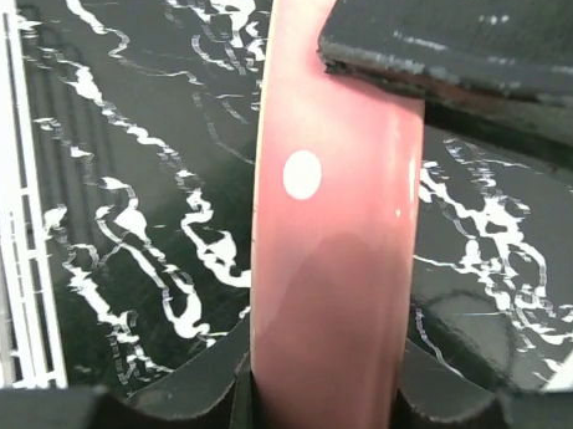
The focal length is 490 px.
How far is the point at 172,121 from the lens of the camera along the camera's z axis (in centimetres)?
34.6

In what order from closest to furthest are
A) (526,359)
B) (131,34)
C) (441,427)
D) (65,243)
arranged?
1. (441,427)
2. (526,359)
3. (65,243)
4. (131,34)

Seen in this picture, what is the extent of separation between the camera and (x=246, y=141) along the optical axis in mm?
341

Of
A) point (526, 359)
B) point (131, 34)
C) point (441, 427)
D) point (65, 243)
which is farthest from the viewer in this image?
point (131, 34)

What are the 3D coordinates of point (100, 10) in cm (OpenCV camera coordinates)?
(-13.8, -15.1, 38.3)

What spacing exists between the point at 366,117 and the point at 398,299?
0.03 meters

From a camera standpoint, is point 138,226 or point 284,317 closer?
point 284,317

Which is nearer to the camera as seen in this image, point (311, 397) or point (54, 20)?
point (311, 397)

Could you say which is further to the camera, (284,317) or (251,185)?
(251,185)

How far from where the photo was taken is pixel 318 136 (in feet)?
0.24

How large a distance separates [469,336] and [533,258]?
0.238ft

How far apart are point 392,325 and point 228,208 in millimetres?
254

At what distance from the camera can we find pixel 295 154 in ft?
0.25

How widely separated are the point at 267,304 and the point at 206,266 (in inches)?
9.11

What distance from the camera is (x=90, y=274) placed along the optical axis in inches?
11.93

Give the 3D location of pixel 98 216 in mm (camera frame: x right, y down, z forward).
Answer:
(-118, 2, 318)

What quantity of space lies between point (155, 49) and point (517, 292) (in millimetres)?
306

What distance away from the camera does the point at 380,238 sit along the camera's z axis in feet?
0.23

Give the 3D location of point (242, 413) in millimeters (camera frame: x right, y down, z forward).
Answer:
(-6, 28, 68)

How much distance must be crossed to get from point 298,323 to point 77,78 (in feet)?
1.10

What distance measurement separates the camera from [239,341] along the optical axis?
0.339ft

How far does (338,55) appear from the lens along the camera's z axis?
6.4 centimetres

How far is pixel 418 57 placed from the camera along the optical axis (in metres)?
0.05
